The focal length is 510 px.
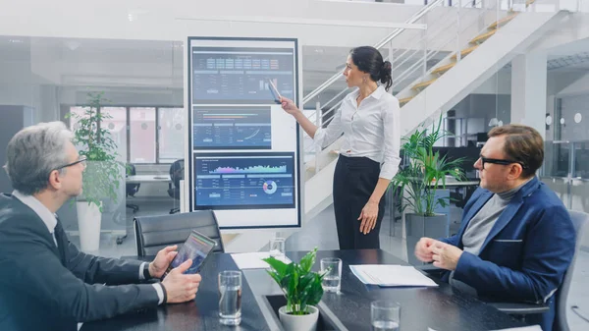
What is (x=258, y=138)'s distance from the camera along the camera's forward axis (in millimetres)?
3369

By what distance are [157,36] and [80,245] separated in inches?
77.0

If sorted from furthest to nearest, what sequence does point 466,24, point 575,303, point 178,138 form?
point 466,24
point 178,138
point 575,303

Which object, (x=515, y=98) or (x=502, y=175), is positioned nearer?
(x=502, y=175)

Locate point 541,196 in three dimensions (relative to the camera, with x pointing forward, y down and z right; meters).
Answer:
(1.83, 0.11, 0.88)

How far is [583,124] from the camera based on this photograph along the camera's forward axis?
397 centimetres

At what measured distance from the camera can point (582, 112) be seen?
3.96 metres

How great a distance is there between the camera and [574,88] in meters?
4.04

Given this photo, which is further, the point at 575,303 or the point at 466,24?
the point at 466,24

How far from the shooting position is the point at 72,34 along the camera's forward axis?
4578 mm

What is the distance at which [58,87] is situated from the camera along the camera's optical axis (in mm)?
4488

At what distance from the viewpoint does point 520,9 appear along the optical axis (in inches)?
181

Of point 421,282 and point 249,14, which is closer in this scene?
point 421,282

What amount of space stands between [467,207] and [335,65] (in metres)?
2.95

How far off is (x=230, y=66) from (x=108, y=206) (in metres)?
2.13

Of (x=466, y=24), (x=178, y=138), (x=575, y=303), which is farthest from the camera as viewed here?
(x=466, y=24)

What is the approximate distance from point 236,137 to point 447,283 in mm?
1829

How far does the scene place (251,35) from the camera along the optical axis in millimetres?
4188

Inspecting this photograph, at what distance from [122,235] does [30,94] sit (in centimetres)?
151

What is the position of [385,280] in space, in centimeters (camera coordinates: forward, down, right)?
(183, 41, 32)

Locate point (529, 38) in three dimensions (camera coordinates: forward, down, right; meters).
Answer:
(4.34, -1.07, 1.99)

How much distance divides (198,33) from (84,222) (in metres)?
2.12

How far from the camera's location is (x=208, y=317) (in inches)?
58.0
